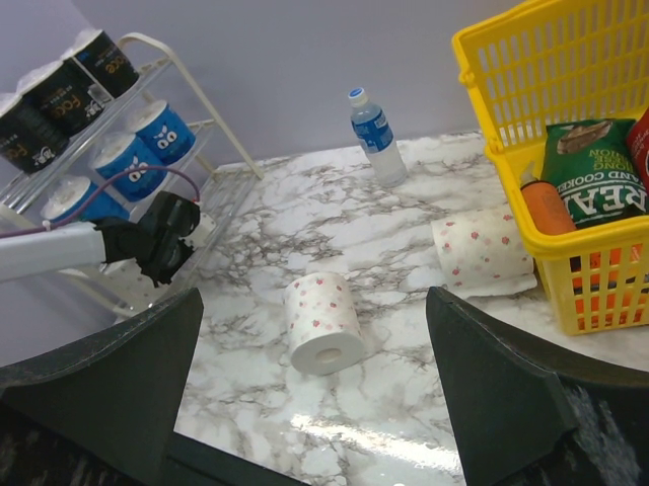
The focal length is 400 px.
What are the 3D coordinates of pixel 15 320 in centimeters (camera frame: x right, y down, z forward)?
(-62.7, 15.2, 79.1)

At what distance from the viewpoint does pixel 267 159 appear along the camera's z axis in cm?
111.2

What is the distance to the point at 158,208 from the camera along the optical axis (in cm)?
64.2

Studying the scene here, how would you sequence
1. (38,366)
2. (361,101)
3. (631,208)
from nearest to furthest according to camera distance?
(38,366), (631,208), (361,101)

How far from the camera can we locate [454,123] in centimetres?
83.6

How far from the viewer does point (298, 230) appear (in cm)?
86.0

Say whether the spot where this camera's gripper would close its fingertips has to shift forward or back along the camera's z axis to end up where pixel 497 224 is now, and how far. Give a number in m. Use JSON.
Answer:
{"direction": "forward", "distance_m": 0.375}

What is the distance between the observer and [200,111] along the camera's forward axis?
105.5cm

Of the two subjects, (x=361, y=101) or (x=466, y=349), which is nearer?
(x=466, y=349)

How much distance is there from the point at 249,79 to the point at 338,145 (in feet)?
0.846

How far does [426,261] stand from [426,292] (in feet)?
0.198

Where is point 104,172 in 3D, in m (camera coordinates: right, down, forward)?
(-0.427, -0.140, 0.759)

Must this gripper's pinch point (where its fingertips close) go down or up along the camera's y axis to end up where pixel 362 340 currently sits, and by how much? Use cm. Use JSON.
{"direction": "down", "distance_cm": 11.5}

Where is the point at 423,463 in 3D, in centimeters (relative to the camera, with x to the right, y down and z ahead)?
(11.7, 26.5, 47.9)

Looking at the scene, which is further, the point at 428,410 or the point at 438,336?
the point at 428,410

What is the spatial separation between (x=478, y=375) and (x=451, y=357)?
0.070 feet

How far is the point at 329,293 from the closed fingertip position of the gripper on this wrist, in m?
0.443

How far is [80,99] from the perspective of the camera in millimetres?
729

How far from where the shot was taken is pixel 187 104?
1.052 metres

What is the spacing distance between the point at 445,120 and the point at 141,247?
0.642 meters

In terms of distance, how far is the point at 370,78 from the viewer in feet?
2.690

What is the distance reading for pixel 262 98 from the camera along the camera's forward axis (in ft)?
3.133

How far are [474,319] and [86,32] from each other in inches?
35.60

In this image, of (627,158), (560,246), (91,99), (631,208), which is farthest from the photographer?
(91,99)

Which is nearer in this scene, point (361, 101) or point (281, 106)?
point (361, 101)

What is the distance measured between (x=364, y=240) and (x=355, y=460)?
1.245ft

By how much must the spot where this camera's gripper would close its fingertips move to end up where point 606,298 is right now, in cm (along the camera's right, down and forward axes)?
(30.1, 3.6, 26.6)
